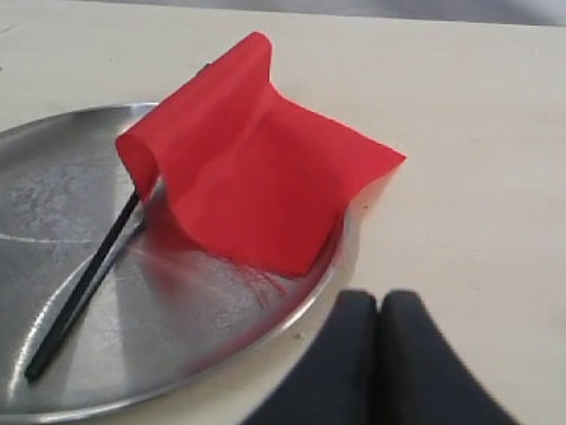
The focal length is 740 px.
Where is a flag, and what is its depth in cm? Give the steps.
Position in the image: (247, 148)
Edges: (174, 92), (332, 229)
Apparent size = √((332 - 174)² + (229 - 92)²) = 209 px
Physical size ≈ 12.4 cm
Distance = focal length × physical size / apparent size = 740 × 12.4 / 209 = 43.9 cm
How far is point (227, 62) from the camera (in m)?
0.478
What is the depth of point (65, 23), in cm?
67.4
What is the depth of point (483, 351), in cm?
35.5
